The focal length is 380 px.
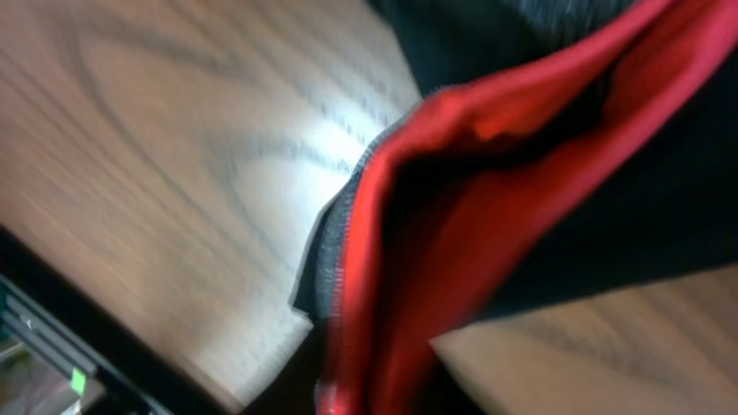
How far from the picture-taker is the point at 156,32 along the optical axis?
0.154 m

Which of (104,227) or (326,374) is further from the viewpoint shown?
(104,227)

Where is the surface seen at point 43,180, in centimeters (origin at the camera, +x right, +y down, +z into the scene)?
(-18.8, -1.5, 21.6)

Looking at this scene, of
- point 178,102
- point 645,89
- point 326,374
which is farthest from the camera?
point 178,102

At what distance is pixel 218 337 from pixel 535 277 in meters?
0.172

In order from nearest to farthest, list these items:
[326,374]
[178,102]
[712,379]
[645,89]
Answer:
[326,374] → [645,89] → [712,379] → [178,102]

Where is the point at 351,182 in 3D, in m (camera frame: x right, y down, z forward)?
(-0.006, -0.009, 0.149)

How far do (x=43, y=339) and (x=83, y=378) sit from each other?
0.130ft

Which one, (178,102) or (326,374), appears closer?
(326,374)

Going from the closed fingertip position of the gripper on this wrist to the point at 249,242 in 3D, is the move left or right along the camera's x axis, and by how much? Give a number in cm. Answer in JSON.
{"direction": "left", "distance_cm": 5.5}

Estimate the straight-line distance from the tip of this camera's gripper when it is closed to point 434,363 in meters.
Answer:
0.030

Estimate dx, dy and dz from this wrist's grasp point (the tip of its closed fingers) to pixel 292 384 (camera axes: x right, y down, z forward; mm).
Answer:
(-12, -6, -35)

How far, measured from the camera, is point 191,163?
0.567 ft

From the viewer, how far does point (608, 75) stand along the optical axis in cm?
10.4

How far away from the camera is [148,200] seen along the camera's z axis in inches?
7.54

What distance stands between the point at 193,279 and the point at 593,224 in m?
0.189

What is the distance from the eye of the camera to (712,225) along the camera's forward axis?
4.36 inches

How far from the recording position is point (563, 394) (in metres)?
0.151

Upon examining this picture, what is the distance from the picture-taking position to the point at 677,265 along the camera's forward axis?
118 mm

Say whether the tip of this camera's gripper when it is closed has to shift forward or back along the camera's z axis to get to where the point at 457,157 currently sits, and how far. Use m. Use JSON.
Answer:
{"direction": "forward", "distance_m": 0.021}

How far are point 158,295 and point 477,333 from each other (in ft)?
0.588

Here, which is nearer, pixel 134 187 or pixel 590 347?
pixel 590 347

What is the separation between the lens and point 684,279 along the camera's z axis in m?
0.121

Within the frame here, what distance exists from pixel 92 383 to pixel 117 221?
120mm

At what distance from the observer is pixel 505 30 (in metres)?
0.110

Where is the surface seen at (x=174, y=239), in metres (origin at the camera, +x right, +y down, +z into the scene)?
(-0.100, 0.017, 0.195)
